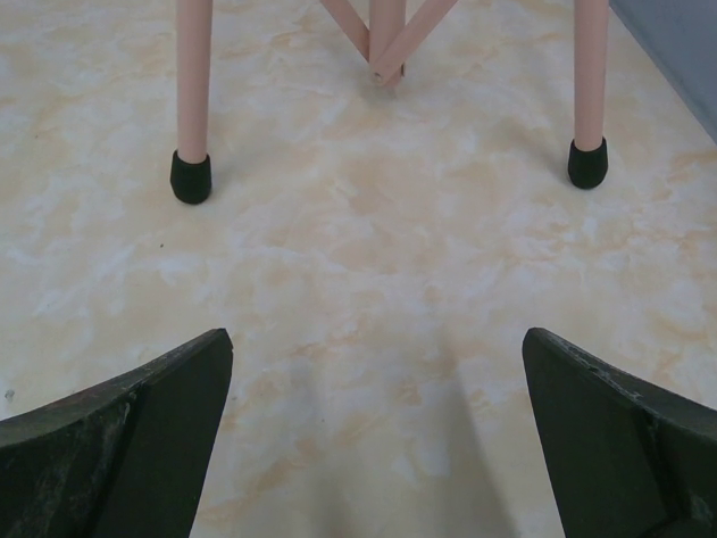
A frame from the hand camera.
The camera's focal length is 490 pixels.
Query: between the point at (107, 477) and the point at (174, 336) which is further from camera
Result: the point at (174, 336)
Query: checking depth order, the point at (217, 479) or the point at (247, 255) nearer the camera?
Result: the point at (217, 479)
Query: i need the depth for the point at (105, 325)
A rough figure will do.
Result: 23 cm
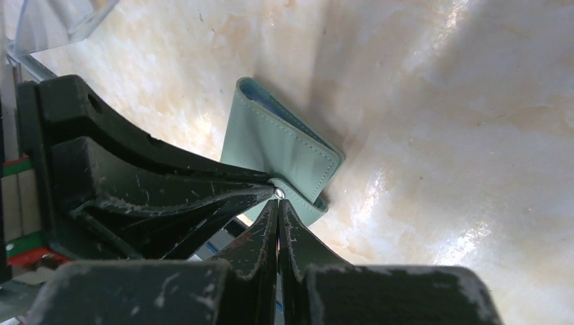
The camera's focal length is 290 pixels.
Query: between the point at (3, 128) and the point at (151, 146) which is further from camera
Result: the point at (151, 146)
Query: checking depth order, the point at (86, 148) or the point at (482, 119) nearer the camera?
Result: the point at (86, 148)
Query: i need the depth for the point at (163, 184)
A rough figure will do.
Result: 12 cm
